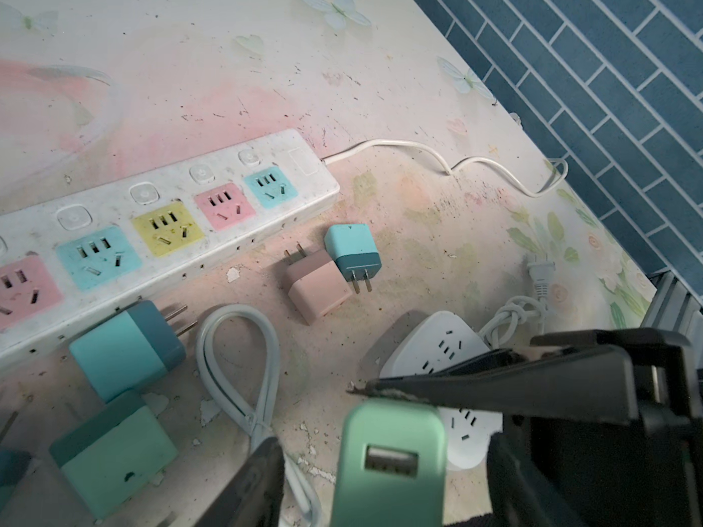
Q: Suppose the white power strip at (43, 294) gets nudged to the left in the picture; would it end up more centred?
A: no
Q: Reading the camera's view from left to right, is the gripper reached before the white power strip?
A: no
